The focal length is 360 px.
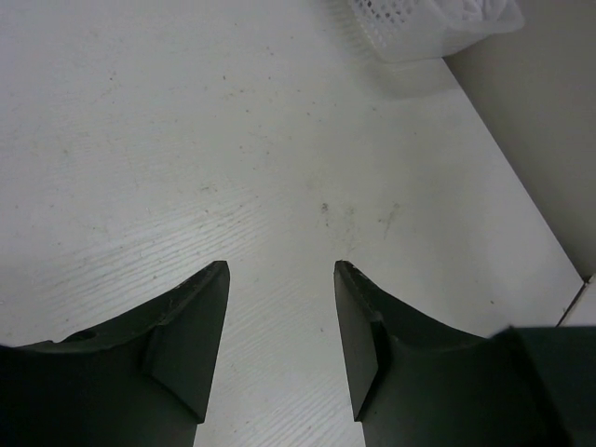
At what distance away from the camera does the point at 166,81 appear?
12.46 inches

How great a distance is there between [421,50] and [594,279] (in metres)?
0.435

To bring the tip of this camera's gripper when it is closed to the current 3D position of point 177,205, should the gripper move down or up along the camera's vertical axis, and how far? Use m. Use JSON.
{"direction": "up", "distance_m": 0.035}

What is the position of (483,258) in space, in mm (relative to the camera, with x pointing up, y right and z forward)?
(-37, 239, 448)

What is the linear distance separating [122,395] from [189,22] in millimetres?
377

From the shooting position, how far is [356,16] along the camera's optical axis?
1.630 ft

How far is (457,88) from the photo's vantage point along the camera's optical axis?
0.567 m

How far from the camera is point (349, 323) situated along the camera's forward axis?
0.115m

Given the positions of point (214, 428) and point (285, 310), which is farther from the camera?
point (285, 310)

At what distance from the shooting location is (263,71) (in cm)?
37.7

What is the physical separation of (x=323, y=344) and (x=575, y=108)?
51.5 cm

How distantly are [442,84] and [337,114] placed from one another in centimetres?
24.4

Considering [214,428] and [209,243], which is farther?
[209,243]

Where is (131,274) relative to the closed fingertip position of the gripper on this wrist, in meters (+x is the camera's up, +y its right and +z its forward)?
(-0.015, -0.106, 0.101)

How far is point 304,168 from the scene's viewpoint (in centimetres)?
35.8

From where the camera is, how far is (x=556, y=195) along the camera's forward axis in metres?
0.568

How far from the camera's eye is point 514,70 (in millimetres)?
556

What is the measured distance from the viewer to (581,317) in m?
0.495

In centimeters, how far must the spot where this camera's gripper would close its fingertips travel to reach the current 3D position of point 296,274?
16.6

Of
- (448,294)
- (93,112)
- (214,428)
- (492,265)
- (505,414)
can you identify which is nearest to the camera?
(505,414)

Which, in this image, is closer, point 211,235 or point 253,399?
point 253,399

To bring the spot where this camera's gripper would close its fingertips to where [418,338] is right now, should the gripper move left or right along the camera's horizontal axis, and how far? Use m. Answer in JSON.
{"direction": "right", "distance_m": 0.029}

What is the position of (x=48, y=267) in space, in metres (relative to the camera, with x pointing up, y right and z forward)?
(-0.025, -0.154, 0.228)

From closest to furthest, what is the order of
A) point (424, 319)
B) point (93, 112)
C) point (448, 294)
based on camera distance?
point (424, 319) → point (93, 112) → point (448, 294)

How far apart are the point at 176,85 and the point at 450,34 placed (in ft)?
1.109

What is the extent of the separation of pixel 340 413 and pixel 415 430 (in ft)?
0.827

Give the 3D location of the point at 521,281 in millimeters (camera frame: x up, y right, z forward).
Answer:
(-69, 302, 471)
